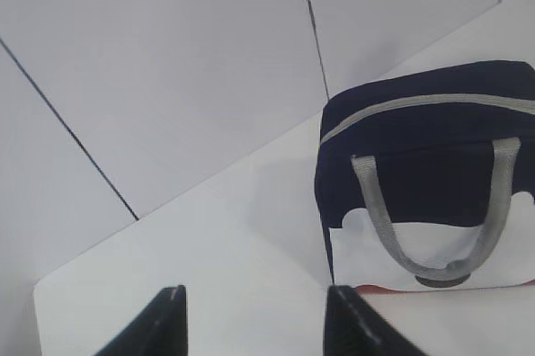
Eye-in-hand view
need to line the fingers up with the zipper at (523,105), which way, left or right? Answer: right
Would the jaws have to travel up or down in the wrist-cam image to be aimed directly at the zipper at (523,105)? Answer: up
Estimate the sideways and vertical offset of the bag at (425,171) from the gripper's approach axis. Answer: right by 150 mm, then down by 38 mm
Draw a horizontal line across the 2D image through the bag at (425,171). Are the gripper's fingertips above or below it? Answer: below
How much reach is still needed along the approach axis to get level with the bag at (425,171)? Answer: 270 mm
